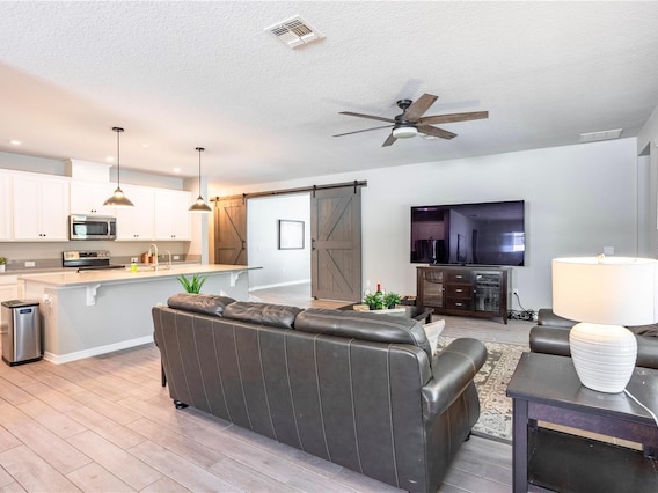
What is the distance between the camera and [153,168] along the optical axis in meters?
6.58

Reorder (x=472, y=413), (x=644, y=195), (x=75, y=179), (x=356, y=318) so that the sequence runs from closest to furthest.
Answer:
(x=356, y=318) < (x=472, y=413) < (x=644, y=195) < (x=75, y=179)

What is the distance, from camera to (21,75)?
2.91 meters

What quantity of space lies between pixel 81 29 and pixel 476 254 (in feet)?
17.7

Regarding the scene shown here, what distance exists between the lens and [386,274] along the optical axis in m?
6.96

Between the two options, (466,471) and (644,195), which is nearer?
(466,471)

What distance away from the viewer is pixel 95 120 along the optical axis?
3990 millimetres

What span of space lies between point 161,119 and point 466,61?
3.14 meters

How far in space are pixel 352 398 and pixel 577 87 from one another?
3.41m

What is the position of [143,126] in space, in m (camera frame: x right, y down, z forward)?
(-2.18, -1.40, 4.23)

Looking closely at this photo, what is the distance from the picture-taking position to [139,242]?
23.1 feet

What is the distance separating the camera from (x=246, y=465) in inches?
80.0

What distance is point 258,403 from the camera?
2117 mm

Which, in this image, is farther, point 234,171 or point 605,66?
point 234,171

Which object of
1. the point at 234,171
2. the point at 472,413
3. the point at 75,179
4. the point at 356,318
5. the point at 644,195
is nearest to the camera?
the point at 356,318

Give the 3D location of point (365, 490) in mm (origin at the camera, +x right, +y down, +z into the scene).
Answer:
(183, 1228, 1833)

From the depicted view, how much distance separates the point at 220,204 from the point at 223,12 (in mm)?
7460

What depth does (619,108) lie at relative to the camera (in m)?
3.85

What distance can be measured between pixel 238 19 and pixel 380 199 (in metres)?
5.07

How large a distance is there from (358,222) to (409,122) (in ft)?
12.5

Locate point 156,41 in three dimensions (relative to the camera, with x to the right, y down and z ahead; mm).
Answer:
(-1161, -1386, 2440)

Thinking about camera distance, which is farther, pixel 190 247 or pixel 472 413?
pixel 190 247

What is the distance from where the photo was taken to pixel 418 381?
5.11 feet
